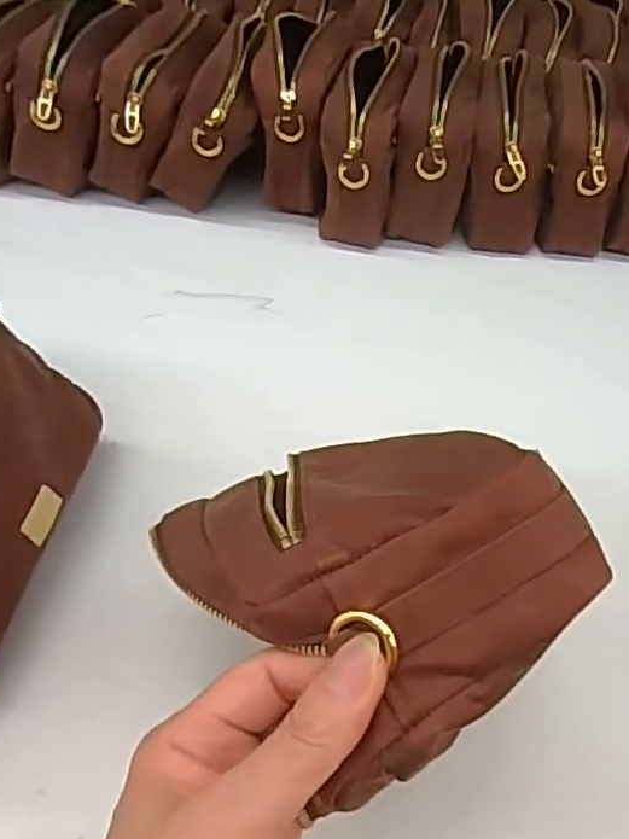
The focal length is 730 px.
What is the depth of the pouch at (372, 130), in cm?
60.6
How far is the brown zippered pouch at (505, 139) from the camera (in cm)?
63.4
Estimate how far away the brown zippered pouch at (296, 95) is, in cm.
62.9
